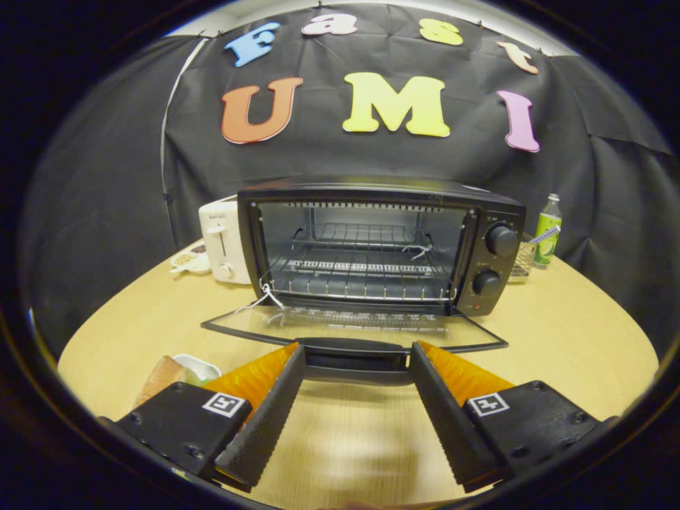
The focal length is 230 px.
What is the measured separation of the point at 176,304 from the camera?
0.315 metres

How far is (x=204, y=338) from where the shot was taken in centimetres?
24.8

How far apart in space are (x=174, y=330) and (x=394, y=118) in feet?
2.614

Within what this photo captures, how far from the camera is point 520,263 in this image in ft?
1.126

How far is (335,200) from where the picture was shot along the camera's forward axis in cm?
22.1

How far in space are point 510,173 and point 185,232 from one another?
3.922 ft

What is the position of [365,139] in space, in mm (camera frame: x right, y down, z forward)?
(69, -398, 600)

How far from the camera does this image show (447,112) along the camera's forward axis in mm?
527

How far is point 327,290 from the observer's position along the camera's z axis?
1.024 feet

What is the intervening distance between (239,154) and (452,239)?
2.324 ft

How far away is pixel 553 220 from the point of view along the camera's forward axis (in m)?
0.323

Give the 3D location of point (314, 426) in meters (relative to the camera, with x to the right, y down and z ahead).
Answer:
(-0.028, 0.175, 0.145)

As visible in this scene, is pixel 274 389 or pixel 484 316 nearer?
pixel 274 389

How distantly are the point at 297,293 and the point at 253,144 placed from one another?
612 millimetres

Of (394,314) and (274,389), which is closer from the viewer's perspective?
(274,389)

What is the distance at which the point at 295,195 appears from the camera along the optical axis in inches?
8.74

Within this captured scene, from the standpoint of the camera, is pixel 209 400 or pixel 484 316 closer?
pixel 209 400

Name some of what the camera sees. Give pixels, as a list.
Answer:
- door handle [355, 353]
- toaster oven [376, 244]
- food [161, 376]
- wire rack [358, 272]
- small white dish [198, 365]
